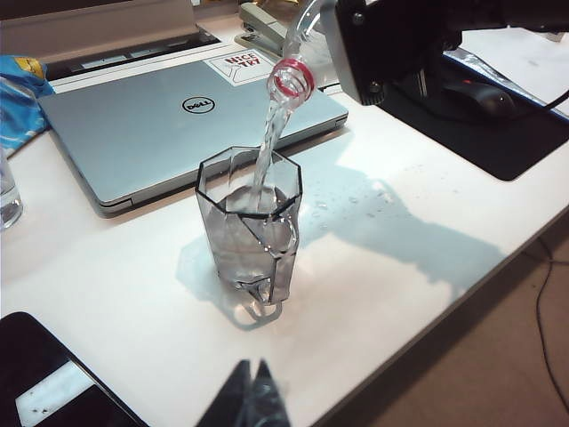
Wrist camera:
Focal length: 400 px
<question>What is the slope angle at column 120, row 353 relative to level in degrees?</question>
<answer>0</answer>
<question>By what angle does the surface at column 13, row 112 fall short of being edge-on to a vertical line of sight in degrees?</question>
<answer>49</answer>
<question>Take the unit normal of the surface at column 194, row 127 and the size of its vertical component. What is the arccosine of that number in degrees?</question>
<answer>0</answer>
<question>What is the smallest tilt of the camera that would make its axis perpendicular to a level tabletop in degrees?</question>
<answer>45</answer>
